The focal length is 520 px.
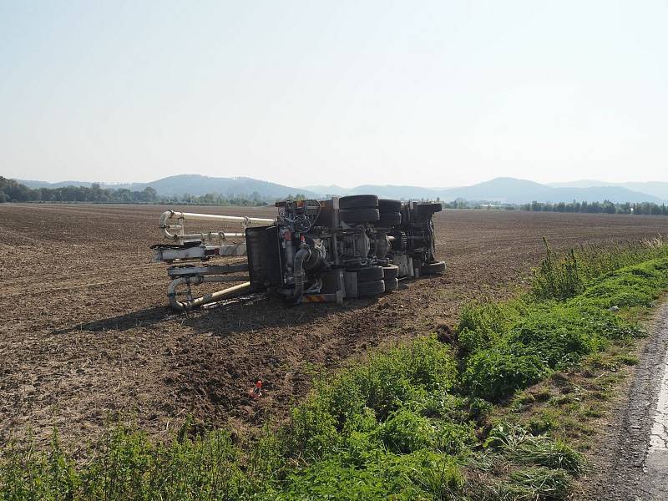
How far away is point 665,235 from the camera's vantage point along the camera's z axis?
34656 millimetres

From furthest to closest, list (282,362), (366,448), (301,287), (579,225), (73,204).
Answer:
(73,204)
(579,225)
(301,287)
(282,362)
(366,448)

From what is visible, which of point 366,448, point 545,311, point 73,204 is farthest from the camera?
point 73,204

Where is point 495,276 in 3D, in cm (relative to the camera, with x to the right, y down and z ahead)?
(471, 77, 1527)

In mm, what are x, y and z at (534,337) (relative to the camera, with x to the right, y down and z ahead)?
(2835, 1232, 7395)

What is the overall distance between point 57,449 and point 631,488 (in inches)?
171

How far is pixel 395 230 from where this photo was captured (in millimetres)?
14516

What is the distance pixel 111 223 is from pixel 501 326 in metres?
28.9

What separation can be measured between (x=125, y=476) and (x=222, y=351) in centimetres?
391

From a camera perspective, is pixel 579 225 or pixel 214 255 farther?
pixel 579 225

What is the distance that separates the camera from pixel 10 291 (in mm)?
11789

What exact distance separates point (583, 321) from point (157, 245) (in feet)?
25.5

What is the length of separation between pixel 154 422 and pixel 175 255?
5021 millimetres

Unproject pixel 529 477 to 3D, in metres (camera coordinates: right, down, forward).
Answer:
(1.55, 1.80, 4.15)

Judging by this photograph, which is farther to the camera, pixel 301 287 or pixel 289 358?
pixel 301 287

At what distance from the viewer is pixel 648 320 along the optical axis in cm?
861

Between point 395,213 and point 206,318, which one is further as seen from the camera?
point 395,213

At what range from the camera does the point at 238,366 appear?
732cm

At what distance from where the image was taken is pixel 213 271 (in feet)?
34.8

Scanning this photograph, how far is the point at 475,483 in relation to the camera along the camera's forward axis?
4.11 metres

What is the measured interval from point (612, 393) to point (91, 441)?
5355mm

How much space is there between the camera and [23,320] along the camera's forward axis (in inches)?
365

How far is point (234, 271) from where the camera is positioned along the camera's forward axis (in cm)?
1097
